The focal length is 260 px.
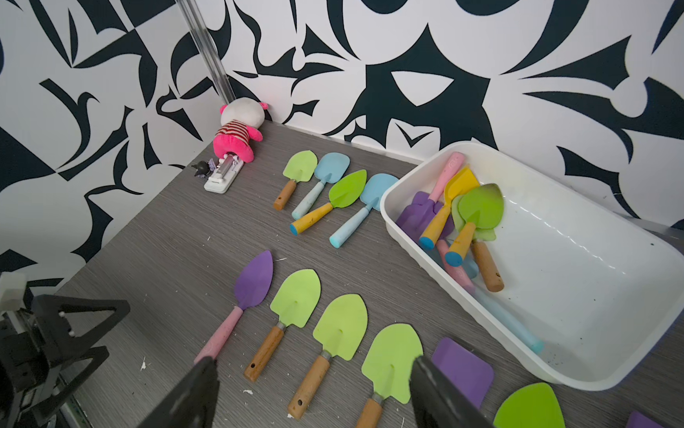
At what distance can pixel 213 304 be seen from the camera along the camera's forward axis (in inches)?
18.99

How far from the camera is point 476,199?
0.51 m

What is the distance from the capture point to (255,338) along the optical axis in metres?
0.44

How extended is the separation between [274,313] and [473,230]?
0.37 meters

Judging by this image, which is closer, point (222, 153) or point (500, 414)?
point (500, 414)

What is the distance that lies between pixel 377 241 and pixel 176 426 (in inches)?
18.32

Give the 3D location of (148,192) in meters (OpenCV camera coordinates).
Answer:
(-0.557, -0.057, 0.709)

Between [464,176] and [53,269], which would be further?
[53,269]

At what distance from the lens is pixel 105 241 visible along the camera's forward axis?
65.6cm

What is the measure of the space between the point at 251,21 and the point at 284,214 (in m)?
0.44

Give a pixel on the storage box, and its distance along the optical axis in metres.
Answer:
(608,305), 0.404 metres

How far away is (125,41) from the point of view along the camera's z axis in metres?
0.57

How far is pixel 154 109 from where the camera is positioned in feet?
2.17

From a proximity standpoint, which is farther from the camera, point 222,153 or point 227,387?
point 222,153

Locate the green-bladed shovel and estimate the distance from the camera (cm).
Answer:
[479,207], 49.7 cm

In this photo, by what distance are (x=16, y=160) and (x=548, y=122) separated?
99.6cm

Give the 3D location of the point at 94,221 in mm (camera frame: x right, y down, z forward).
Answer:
(-635, 17, 617)

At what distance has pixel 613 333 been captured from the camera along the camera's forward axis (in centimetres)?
38.5

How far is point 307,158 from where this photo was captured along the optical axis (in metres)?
0.66
